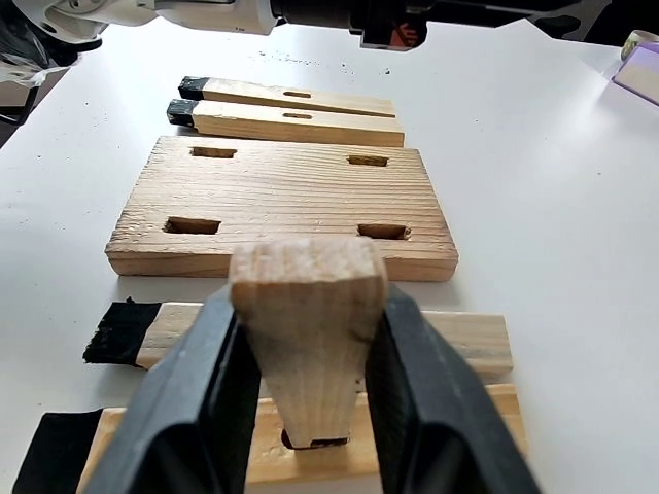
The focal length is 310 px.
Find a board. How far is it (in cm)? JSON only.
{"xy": [209, 196], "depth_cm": 23.7}
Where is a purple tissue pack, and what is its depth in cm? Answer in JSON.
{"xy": [636, 76], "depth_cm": 46.8}
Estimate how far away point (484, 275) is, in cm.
24.2
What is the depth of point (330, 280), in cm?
6.4
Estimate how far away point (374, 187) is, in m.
0.258
